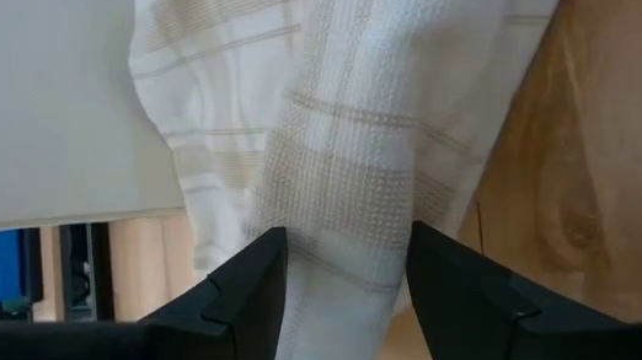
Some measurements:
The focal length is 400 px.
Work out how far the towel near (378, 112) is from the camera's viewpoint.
90 millimeters
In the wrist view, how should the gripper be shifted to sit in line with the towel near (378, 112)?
right: 6 millimeters, up: 38 millimeters
